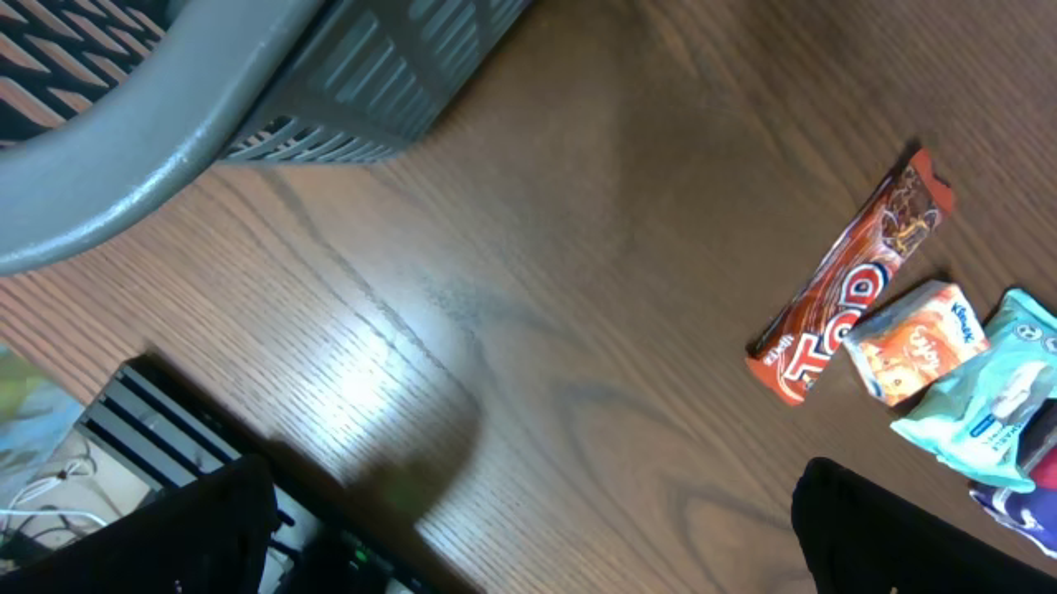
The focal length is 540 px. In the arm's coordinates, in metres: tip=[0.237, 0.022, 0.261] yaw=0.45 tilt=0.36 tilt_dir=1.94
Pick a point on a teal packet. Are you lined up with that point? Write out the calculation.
Teal packet: at (981, 403)
Spot straight below the gripper: (520, 308)
Offset right in the picture ≈ 0.291 m
Offset up in the picture ≈ -0.054 m
Picture right, in the arm's axes = (cos(yaw), sin(yaw)) = (cos(0.45), sin(0.45)) = (0.900, 0.435)
Picture up, in the arm's axes = (-sin(yaw), cos(yaw)) = (-0.435, 0.900)
Move = offset right · picture right + offset up · picture up = 0.291 · (0.900, 0.435) + (-0.054) · (-0.435, 0.900) = (0.285, 0.078) m
Goal = tip + move = (0.237, 0.022) + (0.285, 0.078) = (0.522, 0.100) m
Distance to move = √(0.285² + 0.078²) = 0.295 m
Lined up (within 0.02 m)? 0.295 ≥ 0.02, so no
